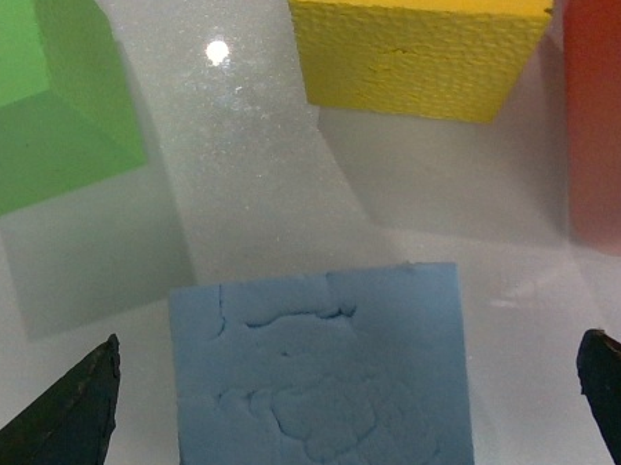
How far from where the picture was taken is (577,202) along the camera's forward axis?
0.552 ft

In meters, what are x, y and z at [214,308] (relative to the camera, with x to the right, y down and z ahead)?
(-0.018, 0.014, 0.101)

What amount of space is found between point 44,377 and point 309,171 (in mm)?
112

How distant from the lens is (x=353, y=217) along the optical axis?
182 millimetres

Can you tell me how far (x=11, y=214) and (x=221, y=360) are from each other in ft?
0.421

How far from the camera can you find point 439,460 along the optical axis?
94 millimetres

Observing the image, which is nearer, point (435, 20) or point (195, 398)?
point (195, 398)

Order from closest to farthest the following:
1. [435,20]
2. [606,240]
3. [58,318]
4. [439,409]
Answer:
[439,409] < [435,20] < [606,240] < [58,318]

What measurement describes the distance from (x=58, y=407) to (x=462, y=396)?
65mm

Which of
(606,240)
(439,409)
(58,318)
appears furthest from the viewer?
(58,318)

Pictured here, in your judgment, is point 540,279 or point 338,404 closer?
point 338,404

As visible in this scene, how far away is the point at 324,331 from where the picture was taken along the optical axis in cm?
9.9

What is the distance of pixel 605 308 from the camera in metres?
0.170

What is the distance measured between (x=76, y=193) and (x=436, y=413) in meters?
0.146

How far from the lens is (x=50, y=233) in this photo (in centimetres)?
18.7

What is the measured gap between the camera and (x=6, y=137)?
13.6cm

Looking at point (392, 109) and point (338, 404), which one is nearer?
point (338, 404)

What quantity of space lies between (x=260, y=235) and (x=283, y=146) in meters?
0.032

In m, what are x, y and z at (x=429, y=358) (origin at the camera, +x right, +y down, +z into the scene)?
(0.021, 0.022, 0.097)

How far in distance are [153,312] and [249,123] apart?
0.238 feet

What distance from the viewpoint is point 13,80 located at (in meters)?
0.124

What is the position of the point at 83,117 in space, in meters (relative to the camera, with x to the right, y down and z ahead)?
(-0.059, -0.030, 0.140)

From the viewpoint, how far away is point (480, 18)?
125mm
